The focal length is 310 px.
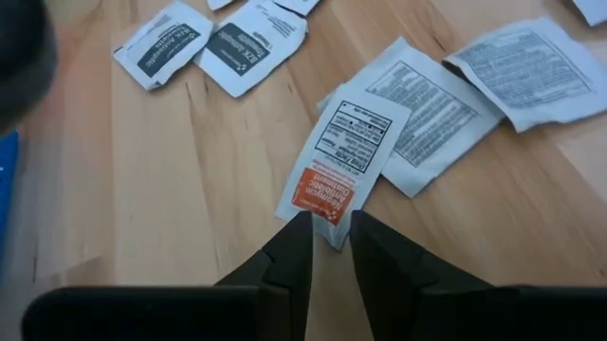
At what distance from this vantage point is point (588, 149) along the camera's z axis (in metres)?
0.11

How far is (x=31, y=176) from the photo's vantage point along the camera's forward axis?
159 mm

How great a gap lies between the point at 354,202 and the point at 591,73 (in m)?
0.10

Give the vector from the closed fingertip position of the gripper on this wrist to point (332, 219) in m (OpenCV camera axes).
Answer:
(0.000, -0.002, 0.005)

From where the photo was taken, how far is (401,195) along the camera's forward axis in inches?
4.48

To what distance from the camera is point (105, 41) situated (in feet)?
0.64

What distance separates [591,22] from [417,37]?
65 mm

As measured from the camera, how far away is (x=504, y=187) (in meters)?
0.11

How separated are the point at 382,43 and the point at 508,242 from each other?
0.10m

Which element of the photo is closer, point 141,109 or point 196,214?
point 196,214

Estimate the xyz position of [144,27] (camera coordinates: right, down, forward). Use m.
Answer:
(-0.099, -0.090, 0.188)

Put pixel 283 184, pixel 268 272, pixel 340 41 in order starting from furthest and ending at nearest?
pixel 340 41, pixel 283 184, pixel 268 272

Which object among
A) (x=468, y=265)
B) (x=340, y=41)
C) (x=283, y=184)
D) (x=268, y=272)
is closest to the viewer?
(x=268, y=272)

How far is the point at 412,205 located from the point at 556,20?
10.3 cm

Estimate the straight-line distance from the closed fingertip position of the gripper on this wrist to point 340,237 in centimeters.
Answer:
0.5

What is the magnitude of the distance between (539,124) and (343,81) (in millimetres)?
78

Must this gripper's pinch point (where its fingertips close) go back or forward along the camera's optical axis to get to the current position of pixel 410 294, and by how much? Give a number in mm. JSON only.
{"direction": "back", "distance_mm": 49}

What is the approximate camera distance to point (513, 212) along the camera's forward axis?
0.10 metres

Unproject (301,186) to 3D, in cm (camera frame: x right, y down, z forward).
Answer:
(-0.2, 0.5, 12.3)

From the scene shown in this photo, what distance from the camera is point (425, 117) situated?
122 millimetres

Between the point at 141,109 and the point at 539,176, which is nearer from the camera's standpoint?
the point at 539,176

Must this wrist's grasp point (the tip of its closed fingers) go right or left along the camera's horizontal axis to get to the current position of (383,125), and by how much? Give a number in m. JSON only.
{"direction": "right", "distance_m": 0.022}

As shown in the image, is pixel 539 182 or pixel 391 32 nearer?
pixel 539 182

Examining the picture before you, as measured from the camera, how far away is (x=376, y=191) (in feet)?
0.38

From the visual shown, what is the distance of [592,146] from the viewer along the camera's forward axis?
0.11 m

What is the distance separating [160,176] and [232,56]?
0.07 m

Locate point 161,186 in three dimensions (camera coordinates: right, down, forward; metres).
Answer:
(-0.065, 0.006, 0.139)
